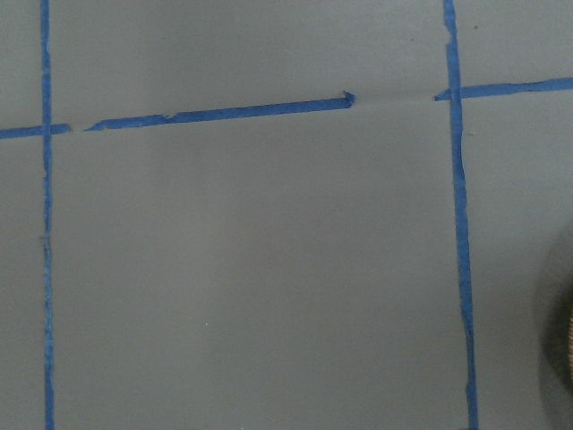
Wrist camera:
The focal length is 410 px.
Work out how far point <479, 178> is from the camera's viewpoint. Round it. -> roughly 36 cm
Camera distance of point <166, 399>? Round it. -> roughly 39 cm
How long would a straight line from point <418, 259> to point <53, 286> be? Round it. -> roughly 35 cm
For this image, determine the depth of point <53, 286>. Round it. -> roughly 41 cm
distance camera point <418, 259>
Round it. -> roughly 36 cm
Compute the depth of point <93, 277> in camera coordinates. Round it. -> roughly 40 cm
